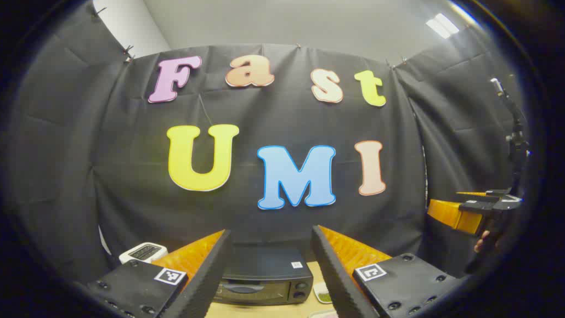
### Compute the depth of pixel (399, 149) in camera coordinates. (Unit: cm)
84.7cm.

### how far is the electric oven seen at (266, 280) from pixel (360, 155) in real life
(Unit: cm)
74.2cm.

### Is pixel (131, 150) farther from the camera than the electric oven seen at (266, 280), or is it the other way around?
Pixel (131, 150).

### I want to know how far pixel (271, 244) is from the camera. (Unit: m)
0.691m.

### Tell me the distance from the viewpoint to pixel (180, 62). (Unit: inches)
29.7in.

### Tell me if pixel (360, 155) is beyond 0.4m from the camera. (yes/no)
Yes.

